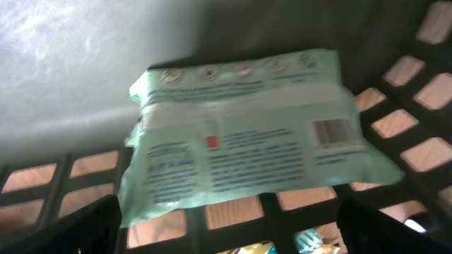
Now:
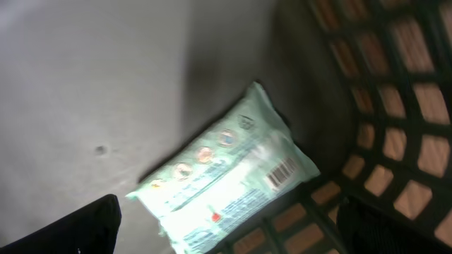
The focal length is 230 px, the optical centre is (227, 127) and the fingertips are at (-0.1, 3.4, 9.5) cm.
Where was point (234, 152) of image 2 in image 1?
[280, 77]
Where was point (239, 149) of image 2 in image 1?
[287, 77]
